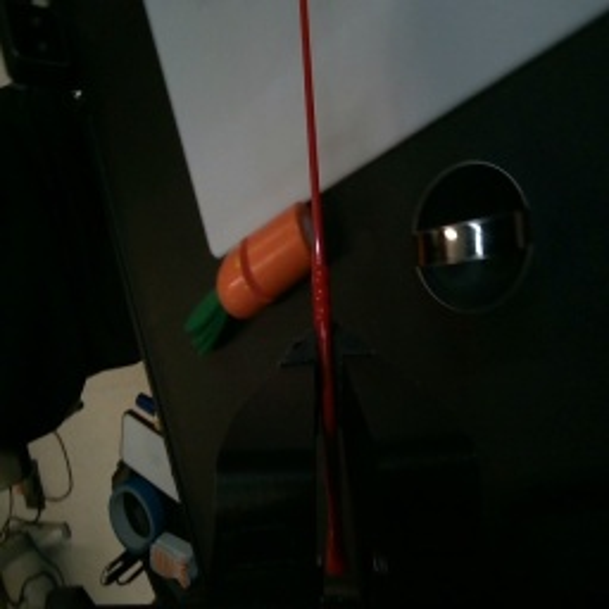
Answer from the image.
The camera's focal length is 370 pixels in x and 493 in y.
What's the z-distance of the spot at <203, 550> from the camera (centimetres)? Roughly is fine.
34cm
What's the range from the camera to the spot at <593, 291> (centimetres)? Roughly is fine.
19cm
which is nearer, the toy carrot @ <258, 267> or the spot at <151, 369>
the toy carrot @ <258, 267>
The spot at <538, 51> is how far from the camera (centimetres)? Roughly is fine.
18cm
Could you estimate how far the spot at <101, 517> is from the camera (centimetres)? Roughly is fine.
143cm
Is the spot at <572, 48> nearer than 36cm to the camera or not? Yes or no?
yes
